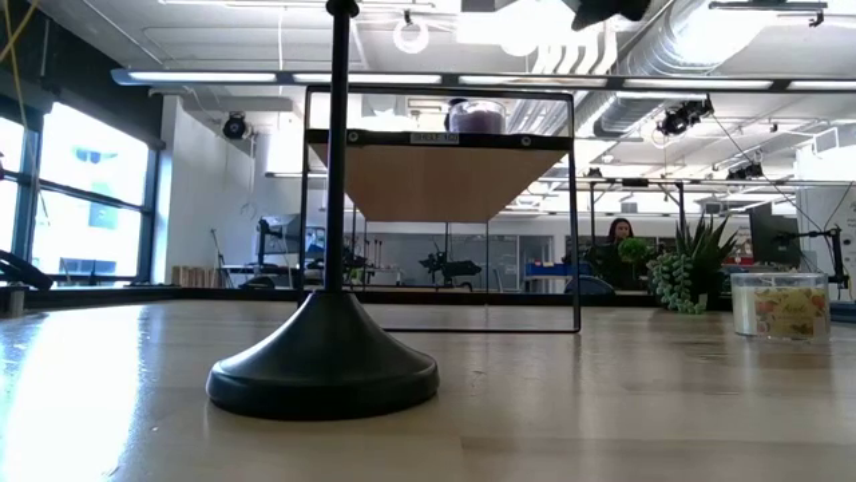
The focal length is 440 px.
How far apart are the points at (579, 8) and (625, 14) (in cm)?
9.0
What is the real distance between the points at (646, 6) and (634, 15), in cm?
2.7
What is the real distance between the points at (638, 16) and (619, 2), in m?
0.065
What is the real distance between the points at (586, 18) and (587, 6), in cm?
1.2
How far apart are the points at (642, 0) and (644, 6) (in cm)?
2.1
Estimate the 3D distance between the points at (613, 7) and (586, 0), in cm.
2.3
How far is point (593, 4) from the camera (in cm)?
37.9
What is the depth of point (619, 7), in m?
0.382
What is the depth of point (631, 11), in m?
0.436
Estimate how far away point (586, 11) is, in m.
0.379
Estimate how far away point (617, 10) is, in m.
0.384
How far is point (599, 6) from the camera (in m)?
0.378
